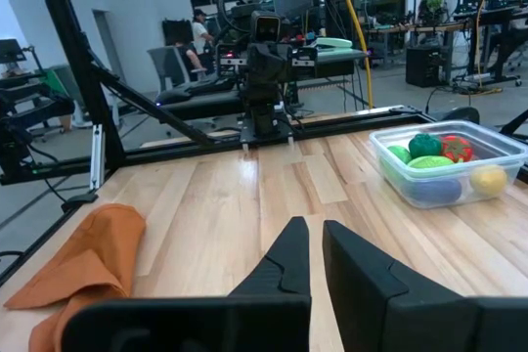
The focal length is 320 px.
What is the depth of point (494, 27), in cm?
390.4
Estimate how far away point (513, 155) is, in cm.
38.9
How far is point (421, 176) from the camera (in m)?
0.393
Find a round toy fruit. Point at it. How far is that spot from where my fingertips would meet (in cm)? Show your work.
Where the fingertips would meet: at (311, 232), depth ~ 10.9 cm
Round toy fruit: at (457, 151), depth ~ 49.1 cm
Forward = object depth - fingertip depth = 49.1 - 10.9 = 38.2 cm
Right of the fingertips ~ 26.5 cm
Down from the fingertips ~ -6.2 cm
Straight-line distance = sqrt(forward**2 + right**2 + down**2) = sqrt(38.2**2 + 26.5**2 + (-6.2)**2) = 46.9 cm
